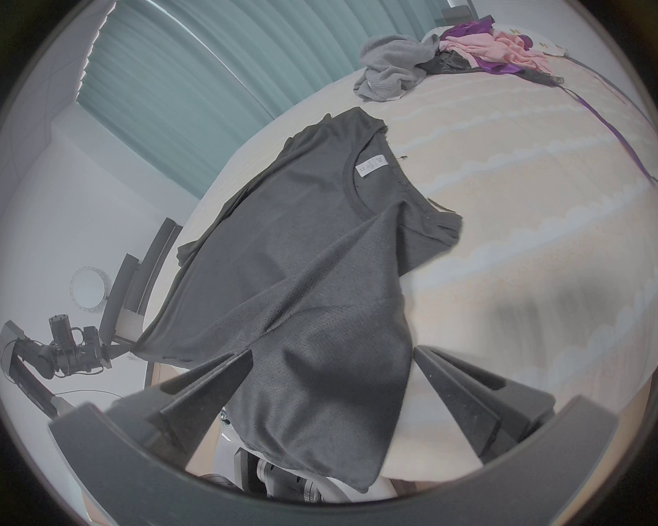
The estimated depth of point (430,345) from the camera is 8.6 cm.
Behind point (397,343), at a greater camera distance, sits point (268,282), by 8.0 cm.
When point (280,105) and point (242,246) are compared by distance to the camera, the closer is point (242,246).
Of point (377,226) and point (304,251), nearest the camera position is point (377,226).
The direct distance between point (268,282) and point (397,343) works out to 12.9 cm.
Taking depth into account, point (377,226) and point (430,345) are 7.7 cm apart.
